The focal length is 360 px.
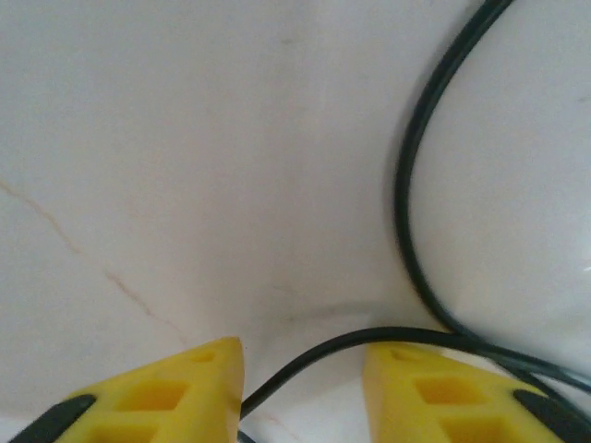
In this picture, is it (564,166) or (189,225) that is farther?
(189,225)

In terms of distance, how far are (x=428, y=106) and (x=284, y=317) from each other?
0.194ft

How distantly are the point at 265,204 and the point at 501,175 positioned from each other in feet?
0.150

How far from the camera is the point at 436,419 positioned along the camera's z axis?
0.057 m

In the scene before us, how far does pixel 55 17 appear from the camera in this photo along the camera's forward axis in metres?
0.071

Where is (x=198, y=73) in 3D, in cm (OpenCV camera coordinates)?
(-1.9, -2.8, 6.9)

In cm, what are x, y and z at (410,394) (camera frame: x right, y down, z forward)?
(2.0, 3.1, 6.4)

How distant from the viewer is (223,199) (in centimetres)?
8.1

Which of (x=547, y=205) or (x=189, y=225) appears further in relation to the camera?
(x=189, y=225)

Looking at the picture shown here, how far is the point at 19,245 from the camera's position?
0.105 m

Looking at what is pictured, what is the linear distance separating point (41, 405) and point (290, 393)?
11.2cm

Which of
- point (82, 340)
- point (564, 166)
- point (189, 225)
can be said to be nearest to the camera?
point (564, 166)

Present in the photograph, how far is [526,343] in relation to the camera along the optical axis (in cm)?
7.8

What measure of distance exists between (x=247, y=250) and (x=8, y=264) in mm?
81

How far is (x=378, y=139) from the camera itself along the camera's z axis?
0.219ft

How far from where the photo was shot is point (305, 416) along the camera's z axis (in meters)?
0.108

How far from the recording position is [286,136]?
0.232ft

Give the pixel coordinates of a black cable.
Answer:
(404, 194)
